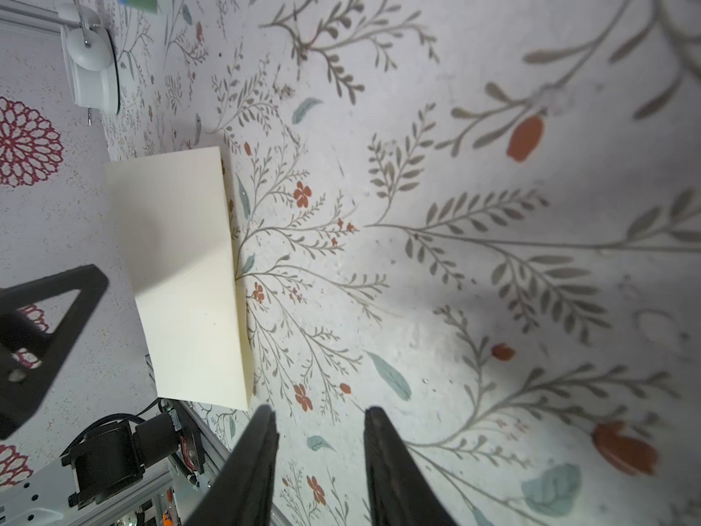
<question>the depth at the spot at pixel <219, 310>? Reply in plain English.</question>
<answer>It's roughly 9.3 in from the lens.</answer>
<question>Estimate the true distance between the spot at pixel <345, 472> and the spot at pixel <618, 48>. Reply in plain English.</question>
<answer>Roughly 7.9 in.</answer>
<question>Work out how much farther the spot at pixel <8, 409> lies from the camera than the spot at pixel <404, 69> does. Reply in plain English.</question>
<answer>1.2 in farther.</answer>
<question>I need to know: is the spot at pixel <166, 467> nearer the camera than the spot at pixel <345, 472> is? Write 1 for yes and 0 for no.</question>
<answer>0</answer>
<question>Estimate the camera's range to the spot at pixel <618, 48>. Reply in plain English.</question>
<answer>It's about 2.8 in away.</answer>
